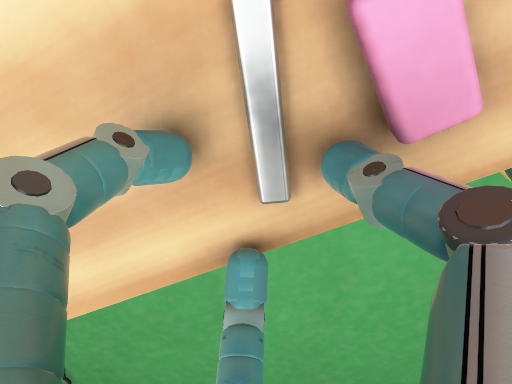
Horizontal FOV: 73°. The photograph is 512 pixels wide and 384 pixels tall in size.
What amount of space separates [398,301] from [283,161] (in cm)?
138.7

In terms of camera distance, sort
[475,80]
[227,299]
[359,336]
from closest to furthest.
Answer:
1. [475,80]
2. [227,299]
3. [359,336]

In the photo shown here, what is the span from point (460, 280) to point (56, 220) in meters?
0.08

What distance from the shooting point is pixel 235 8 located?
0.10 meters

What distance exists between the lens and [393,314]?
1.38m

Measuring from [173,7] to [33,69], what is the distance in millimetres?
53

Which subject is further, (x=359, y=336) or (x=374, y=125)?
(x=359, y=336)

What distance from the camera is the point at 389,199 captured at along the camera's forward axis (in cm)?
9.1

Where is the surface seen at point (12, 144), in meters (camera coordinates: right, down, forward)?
(-0.094, -0.018, 0.133)

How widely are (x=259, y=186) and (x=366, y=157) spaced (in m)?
0.04

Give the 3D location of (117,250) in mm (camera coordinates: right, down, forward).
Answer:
(-65, 27, 162)

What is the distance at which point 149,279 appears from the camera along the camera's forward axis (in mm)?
172

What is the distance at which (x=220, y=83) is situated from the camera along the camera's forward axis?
0.12 metres

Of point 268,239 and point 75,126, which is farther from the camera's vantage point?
point 268,239

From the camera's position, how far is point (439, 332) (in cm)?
5.8

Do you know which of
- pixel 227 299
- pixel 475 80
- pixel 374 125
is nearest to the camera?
pixel 475 80

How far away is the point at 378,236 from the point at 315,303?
39.0 centimetres

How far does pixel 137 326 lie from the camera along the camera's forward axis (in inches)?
58.07

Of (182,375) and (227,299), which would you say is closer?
(227,299)

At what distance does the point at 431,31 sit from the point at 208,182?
9.0cm

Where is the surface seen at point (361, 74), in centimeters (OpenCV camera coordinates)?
(3.5, -3.9, 11.5)

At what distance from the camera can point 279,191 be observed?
0.443 feet

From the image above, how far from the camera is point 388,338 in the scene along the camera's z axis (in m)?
1.46
